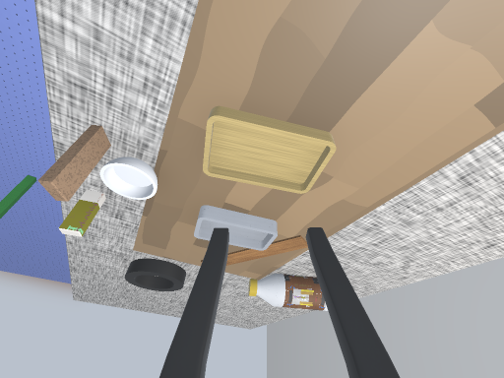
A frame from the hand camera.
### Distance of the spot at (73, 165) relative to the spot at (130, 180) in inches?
3

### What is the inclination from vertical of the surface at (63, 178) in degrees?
0

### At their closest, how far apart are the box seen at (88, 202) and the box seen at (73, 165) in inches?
3

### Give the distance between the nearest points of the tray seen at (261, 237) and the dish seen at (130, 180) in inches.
2

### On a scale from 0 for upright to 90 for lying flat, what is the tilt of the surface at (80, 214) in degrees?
0

